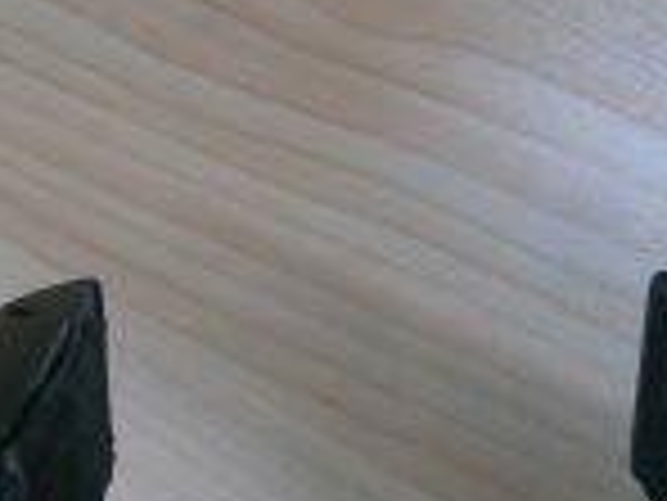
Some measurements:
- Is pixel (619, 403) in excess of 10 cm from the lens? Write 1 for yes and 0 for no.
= 1
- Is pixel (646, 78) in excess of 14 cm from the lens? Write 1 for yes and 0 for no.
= 1
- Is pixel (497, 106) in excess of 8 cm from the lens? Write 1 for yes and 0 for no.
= 1
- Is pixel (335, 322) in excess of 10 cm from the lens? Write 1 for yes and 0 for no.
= 1
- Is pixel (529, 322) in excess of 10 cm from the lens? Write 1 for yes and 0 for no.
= 1
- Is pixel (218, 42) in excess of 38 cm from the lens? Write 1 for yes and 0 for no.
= 0
